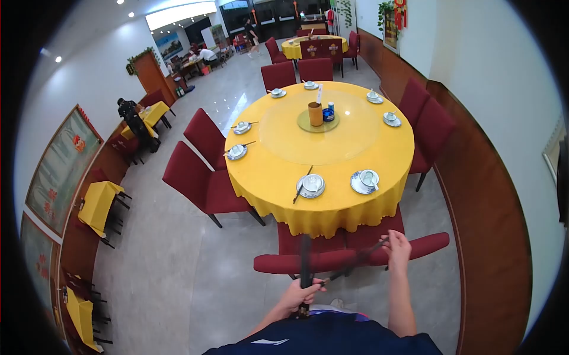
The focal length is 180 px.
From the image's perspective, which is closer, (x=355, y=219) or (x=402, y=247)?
(x=402, y=247)

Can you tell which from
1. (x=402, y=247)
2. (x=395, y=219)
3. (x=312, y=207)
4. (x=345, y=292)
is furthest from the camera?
(x=345, y=292)

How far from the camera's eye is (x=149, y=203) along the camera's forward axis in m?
2.291

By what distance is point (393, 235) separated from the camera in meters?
0.468

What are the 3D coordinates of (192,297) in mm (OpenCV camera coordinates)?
(-1043, 1190, 1362)

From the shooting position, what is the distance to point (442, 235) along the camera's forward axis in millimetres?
537

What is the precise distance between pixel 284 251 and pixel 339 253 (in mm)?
660

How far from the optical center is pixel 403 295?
342mm

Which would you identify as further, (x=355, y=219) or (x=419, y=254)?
(x=355, y=219)

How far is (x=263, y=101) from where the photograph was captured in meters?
1.734

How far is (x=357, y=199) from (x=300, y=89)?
4.472 feet

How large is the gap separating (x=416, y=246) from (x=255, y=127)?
141.3 cm

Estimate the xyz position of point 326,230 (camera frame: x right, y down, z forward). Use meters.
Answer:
(0.199, 0.302, 1.098)

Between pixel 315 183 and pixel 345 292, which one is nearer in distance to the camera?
pixel 315 183

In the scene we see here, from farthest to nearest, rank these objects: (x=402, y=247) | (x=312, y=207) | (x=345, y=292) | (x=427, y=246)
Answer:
(x=345, y=292), (x=312, y=207), (x=427, y=246), (x=402, y=247)

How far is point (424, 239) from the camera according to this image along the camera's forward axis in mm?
535

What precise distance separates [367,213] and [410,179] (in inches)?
45.28

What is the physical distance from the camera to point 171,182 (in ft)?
3.762

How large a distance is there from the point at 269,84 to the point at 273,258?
210.0 cm

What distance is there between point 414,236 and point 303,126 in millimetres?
1448

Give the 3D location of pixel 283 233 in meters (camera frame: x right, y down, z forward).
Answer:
(-0.076, 0.358, 1.221)

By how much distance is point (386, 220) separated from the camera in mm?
1167

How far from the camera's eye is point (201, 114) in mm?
1546
